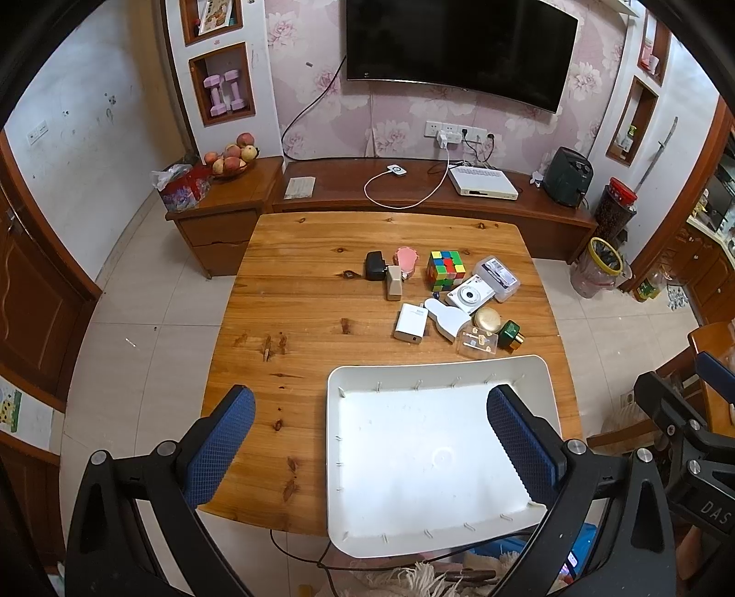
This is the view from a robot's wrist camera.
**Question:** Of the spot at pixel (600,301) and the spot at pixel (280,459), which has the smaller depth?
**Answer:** The spot at pixel (280,459)

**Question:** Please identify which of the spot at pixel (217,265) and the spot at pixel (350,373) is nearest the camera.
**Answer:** The spot at pixel (350,373)

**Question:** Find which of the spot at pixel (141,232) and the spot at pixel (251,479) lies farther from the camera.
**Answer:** The spot at pixel (141,232)

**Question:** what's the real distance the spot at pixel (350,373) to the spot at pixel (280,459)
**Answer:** 16.5 cm

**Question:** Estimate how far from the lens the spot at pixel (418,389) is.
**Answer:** 40.3 cm

